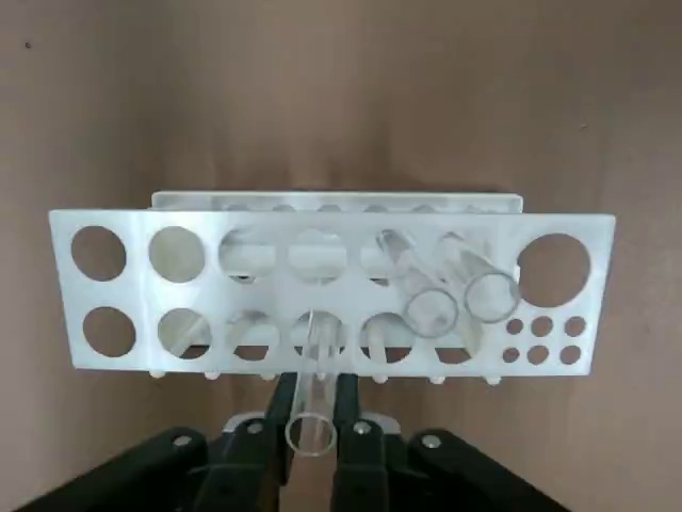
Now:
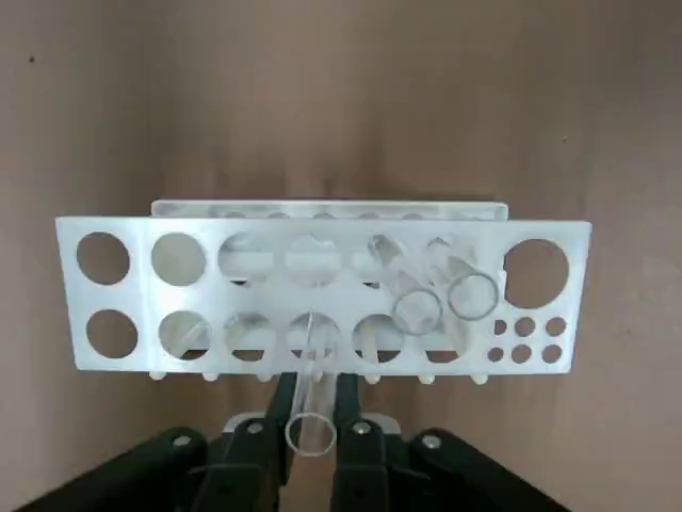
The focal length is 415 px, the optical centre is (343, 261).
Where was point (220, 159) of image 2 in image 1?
[222, 151]
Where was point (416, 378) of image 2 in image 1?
[425, 379]
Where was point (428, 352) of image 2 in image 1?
[437, 350]
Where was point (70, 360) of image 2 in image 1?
[68, 358]
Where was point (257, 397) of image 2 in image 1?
[259, 397]
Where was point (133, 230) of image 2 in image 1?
[130, 224]
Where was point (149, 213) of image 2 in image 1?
[149, 206]
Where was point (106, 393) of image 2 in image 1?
[106, 391]
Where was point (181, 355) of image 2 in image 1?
[181, 354]
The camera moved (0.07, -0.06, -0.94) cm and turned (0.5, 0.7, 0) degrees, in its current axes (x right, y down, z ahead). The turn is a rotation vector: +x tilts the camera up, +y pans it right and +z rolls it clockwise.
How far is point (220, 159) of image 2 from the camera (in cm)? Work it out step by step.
Same point in image 1: (222, 151)
Lens distortion: small
With the camera's turn undone = (222, 151) rotated by (-0.5, -0.7, 0) degrees = (217, 154)
Disparity in y = 154 - 159 = -5 px, too small to triangulate
Estimated depth ≈ 25.8 cm
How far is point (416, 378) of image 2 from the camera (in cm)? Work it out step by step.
Same point in image 1: (425, 379)
Lens distortion: small
With the camera's turn undone = (425, 379) rotated by (-0.5, -0.7, 0) degrees = (420, 383)
Disparity in y = 383 - 378 = 5 px, too small to triangulate
Estimated depth ≈ 29.0 cm
